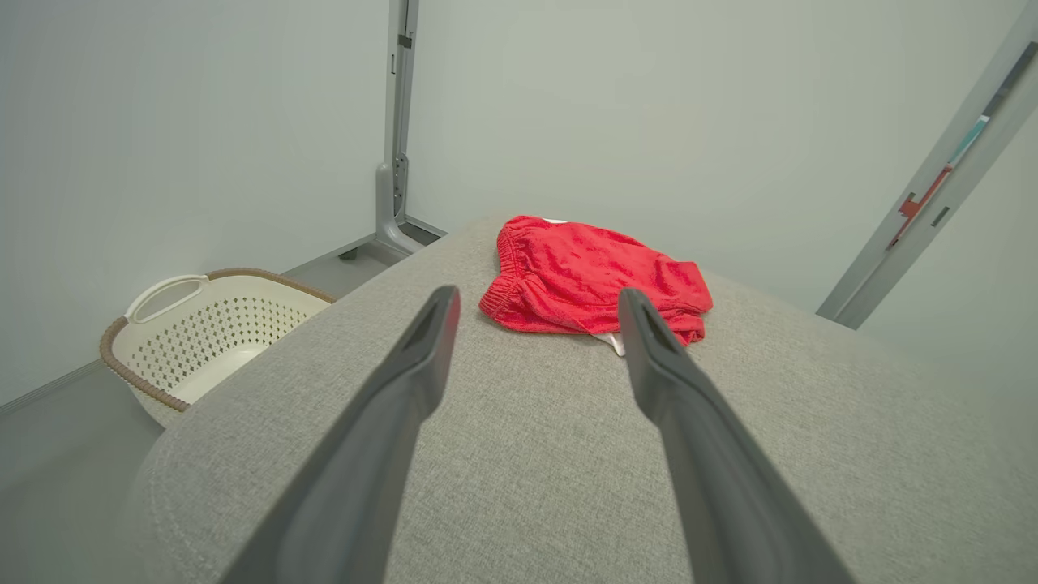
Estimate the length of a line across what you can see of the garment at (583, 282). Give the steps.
Physical size ≈ 20.2 cm
Edge pixels: (499, 269), (712, 302)
Size in the image = √((712 - 499)² + (302 - 269)²) = 216 px
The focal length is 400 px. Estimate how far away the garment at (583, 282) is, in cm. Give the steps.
Depth = focal length · physical size / size in the image = 400 · 20.2 / 216 = 37.4 cm
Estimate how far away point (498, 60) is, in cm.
80.8
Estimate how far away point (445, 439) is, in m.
0.234
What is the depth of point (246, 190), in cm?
63.6
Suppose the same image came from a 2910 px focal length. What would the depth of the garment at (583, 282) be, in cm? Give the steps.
Depth = focal length · physical size / size in the image = 2910 · 20.2 / 216 = 272.1 cm
